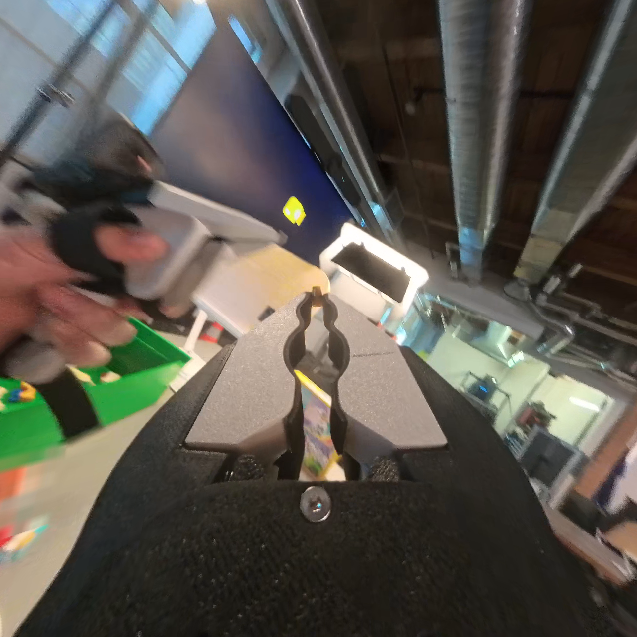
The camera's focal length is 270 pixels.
Could you tell me how far apart point column 182, row 82 and point column 266, row 66 really are, in cm?
219.8 centimeters
How far off is point column 182, row 82 from whoever took this picture, in cm?
113.3 centimeters
What's the straight distance from point column 69, row 178 over to point column 403, row 603, in cm?
20.1 centimeters
